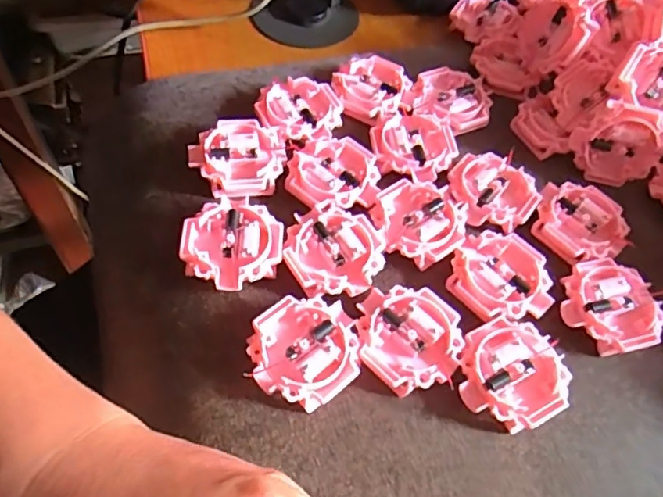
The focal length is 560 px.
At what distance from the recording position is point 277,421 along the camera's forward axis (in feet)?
0.865

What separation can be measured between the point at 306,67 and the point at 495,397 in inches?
10.12

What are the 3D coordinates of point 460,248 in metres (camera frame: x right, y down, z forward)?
(0.072, 0.000, 0.315)

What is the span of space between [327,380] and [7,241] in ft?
2.779

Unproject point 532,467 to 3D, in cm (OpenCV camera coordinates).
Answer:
(9.4, 10.3, 26.5)

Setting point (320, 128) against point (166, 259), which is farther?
point (320, 128)

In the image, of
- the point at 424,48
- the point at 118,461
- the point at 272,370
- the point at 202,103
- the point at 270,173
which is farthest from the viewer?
the point at 424,48

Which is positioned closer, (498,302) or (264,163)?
(498,302)

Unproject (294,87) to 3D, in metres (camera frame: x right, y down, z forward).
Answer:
(-0.024, -0.106, 0.370)

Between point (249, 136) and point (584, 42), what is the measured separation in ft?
0.732

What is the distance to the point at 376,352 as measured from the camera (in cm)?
28.0

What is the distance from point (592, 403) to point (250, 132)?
24.0 centimetres

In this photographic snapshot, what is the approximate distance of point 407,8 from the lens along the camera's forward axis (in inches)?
17.66

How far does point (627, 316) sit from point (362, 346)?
0.145 m

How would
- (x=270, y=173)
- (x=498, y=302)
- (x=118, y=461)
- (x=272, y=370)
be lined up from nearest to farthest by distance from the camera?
(x=118, y=461) → (x=272, y=370) → (x=498, y=302) → (x=270, y=173)

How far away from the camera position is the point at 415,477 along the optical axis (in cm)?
25.8

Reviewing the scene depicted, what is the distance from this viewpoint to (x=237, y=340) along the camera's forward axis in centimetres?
28.1

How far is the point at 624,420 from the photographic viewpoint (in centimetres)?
28.3

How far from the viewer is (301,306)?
0.283 m

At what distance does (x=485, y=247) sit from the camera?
0.317 metres

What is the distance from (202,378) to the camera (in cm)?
27.2

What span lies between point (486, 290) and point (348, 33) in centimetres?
24.5
